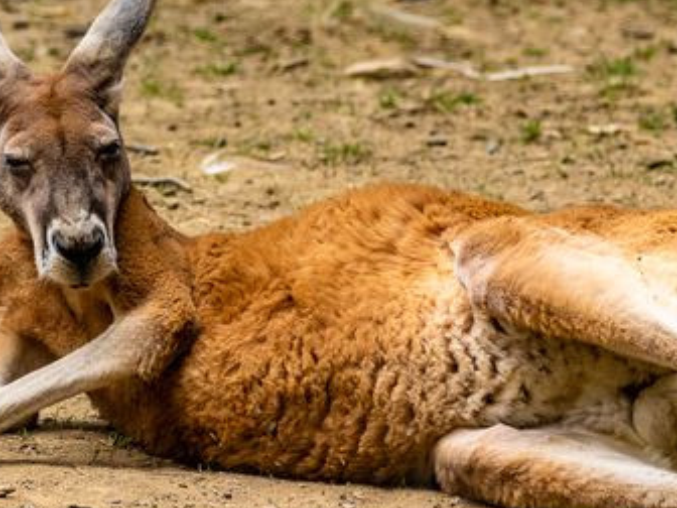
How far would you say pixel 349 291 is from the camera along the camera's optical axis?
12.1m

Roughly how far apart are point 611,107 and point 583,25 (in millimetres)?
2248

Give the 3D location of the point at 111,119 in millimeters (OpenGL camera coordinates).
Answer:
(-643, 380, -12718)

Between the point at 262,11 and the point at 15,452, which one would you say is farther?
the point at 262,11

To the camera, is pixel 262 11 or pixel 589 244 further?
pixel 262 11

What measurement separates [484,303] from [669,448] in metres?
0.67

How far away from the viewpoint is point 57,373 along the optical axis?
12.0m

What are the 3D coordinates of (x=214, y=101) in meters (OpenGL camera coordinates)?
(-0.53, 0.65, -19.11)

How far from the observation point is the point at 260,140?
18.2 meters

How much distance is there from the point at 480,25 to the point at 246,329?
9156 mm

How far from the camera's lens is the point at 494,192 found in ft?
56.1

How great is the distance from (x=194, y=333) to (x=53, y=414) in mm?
1276

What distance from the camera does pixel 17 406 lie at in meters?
11.9

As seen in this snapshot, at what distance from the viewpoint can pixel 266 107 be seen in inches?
747

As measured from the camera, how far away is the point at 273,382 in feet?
39.0

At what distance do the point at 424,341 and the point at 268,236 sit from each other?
1094 mm

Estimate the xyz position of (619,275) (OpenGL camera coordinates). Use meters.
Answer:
(0.71, -0.05, -11.34)

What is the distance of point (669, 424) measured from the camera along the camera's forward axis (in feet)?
37.2

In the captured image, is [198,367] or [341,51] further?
[341,51]

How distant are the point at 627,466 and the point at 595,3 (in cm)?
1079

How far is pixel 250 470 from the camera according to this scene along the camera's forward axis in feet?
39.4
